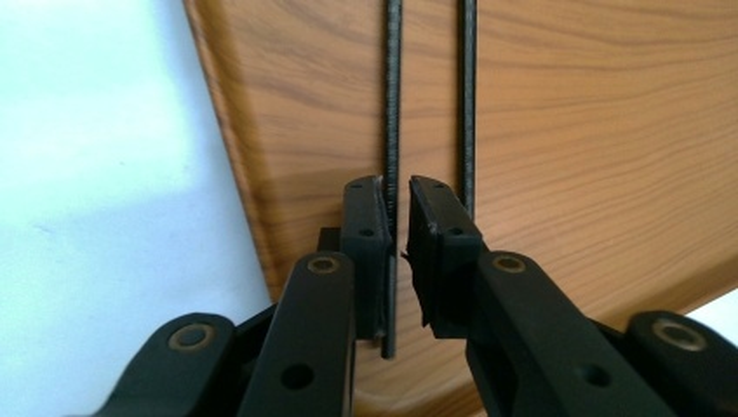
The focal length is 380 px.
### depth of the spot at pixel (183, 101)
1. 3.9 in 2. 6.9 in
1.

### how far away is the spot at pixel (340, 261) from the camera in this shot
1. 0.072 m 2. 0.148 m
1.

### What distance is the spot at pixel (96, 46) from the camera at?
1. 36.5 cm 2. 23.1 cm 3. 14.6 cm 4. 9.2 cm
4.

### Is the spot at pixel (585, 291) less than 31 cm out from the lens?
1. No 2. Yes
2.

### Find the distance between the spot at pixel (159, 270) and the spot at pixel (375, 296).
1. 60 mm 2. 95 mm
1.

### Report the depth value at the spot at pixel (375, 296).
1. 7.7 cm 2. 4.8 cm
1.

